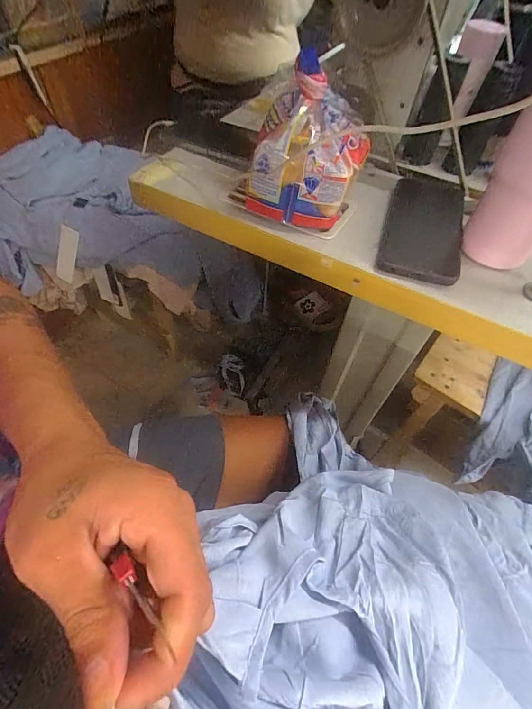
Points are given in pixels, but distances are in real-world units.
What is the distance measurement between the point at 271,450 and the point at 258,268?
632mm

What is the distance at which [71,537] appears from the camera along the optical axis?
162 mm

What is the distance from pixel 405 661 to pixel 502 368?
1.736 feet

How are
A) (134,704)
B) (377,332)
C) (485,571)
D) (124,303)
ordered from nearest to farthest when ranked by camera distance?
(134,704) < (485,571) < (377,332) < (124,303)

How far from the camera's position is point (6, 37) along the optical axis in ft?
2.292

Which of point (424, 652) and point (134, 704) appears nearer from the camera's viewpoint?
point (134, 704)

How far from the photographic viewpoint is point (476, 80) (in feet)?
1.515

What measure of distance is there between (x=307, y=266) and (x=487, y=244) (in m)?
0.179

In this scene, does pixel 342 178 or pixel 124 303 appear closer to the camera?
pixel 342 178

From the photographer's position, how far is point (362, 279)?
1.222 ft

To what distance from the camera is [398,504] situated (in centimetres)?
36.9

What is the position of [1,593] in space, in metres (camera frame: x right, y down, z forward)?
(-0.188, 0.170, 0.258)

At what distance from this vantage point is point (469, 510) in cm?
38.6

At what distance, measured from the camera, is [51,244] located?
2.600ft

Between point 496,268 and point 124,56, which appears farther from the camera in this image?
point 124,56

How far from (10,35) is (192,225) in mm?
675

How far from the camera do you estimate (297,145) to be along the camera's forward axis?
347mm

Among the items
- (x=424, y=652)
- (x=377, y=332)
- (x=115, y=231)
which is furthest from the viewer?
(x=115, y=231)

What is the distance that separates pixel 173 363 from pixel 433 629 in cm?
105.5

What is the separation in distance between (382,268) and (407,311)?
0.168 feet

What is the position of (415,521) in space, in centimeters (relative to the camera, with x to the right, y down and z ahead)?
(14.4, 16.0, 34.8)

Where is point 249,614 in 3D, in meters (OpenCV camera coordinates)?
(-0.011, 0.171, 0.238)

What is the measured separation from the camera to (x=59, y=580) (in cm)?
15.2
